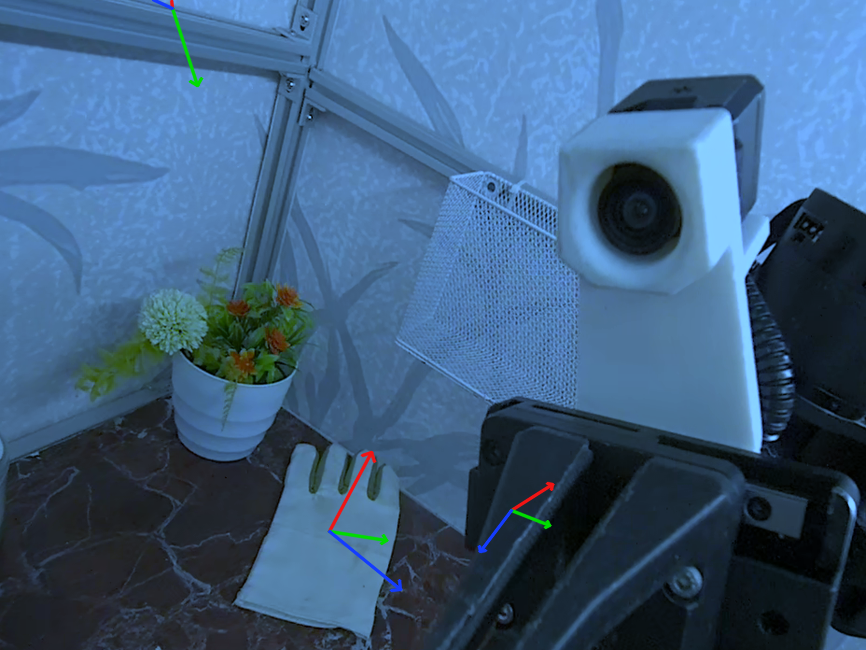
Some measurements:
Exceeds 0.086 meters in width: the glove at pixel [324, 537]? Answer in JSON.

{"answer": true}

